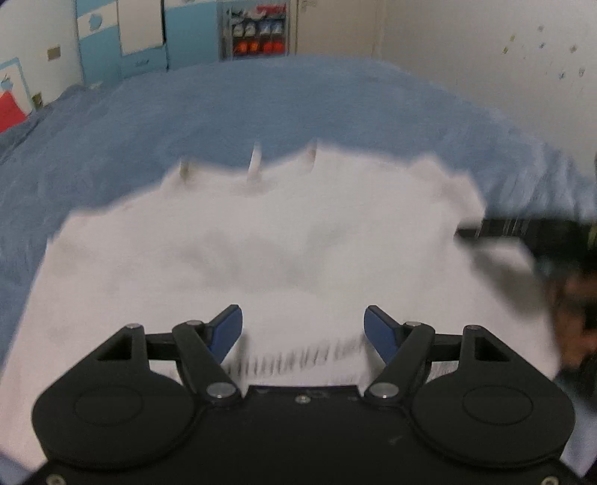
Which has the lower depth value, pixel <290, 31> or pixel <441, 81>?

pixel <441, 81>

How much further from the lens than pixel <203, 287> is pixel <283, 140>?

17.7 centimetres

Guess how far pixel <124, 285> is from the lens.

20.2 centimetres

What's the camera's distance to pixel <139, 62>?

147.6 centimetres

What distance separates pixel <122, 373> from the camera?

6.0 centimetres

distance from pixel <203, 287> to pixel <139, 62>?

226.3 centimetres

